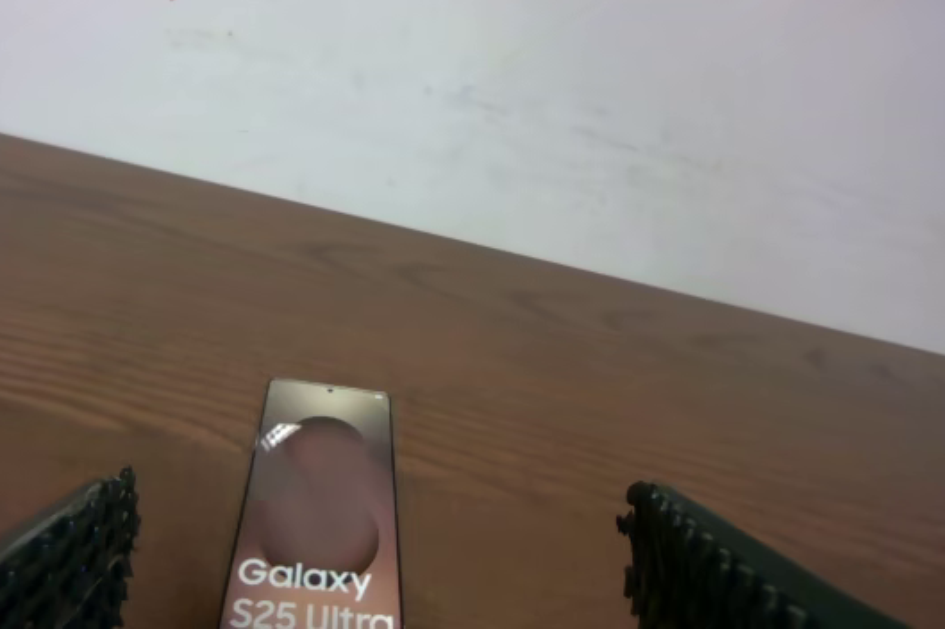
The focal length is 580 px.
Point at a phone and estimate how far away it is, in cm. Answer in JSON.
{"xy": [313, 569], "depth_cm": 25.6}
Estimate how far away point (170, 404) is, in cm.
32.8
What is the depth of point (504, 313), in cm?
51.8
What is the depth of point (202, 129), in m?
0.57
